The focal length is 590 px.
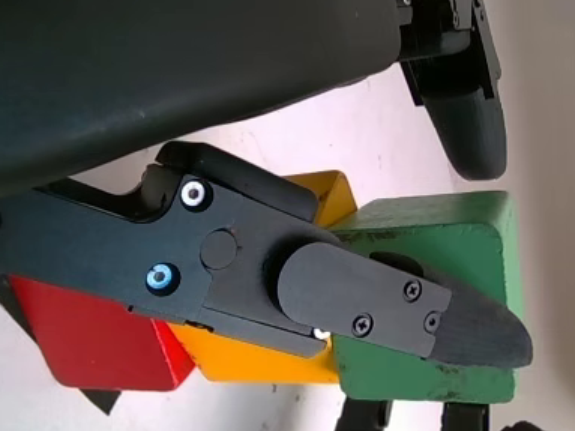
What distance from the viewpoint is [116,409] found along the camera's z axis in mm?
219

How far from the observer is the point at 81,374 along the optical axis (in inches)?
7.39

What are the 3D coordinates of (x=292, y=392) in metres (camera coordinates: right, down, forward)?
(0.003, 0.102, 0.345)

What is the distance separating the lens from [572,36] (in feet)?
1.82

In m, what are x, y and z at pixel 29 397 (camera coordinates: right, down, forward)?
(-0.077, 0.054, 0.186)

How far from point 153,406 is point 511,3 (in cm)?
50.2

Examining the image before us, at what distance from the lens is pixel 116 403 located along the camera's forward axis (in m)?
0.22

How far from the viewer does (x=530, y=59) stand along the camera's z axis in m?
0.58

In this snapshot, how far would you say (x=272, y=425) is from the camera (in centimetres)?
32.3

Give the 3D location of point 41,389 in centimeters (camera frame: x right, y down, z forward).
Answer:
(-7.5, 5.3, 19.0)

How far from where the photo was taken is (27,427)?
0.19 meters

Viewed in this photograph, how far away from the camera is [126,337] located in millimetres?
173

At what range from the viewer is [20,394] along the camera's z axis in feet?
0.60
